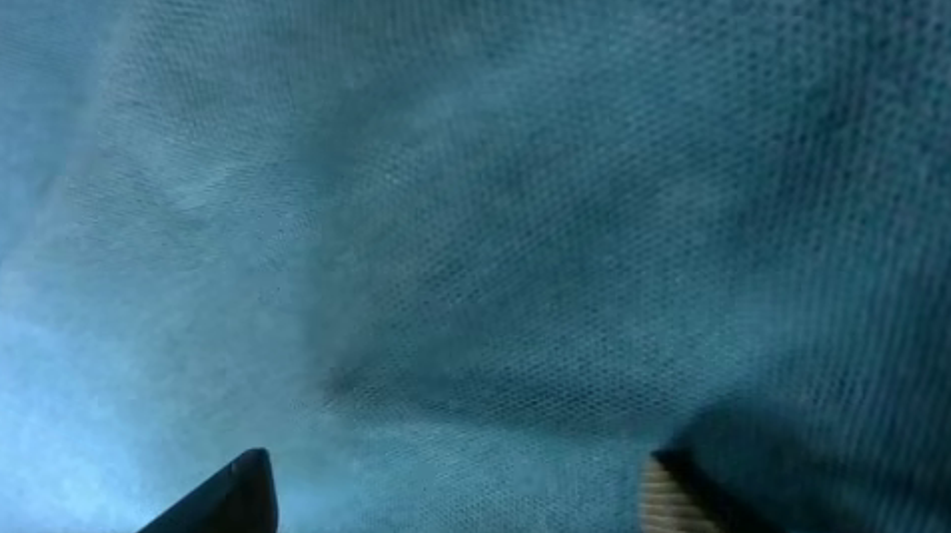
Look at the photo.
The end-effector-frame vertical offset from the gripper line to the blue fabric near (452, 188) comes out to 4 cm up.
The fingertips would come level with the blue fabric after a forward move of 2 cm.
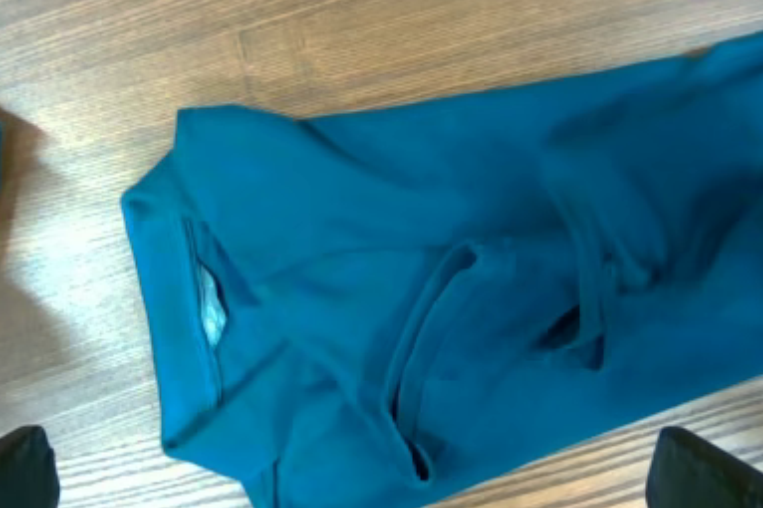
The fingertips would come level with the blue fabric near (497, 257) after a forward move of 26 cm.
